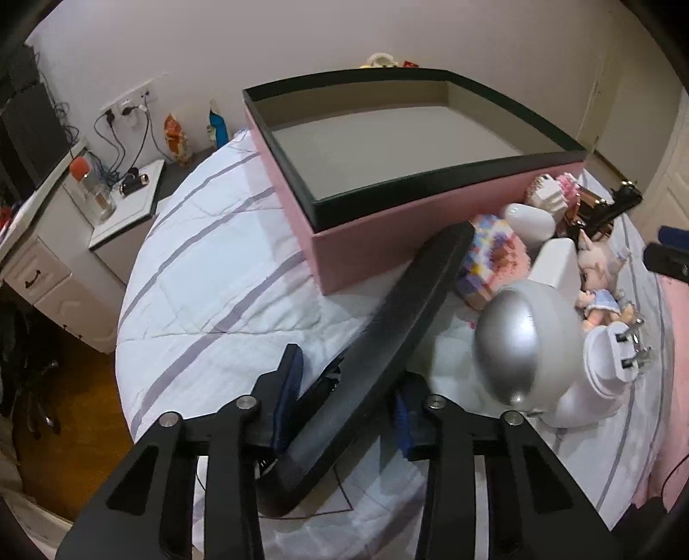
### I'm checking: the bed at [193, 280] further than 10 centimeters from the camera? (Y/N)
Y.

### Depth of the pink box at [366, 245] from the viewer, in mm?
123 millimeters or so.

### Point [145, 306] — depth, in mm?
The camera is 138 millimeters from point [145, 306].

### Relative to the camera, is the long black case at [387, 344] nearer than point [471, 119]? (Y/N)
Y.

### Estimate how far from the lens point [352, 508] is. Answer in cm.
It's 8 centimeters away.

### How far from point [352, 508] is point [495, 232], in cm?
Just about 15 centimeters.

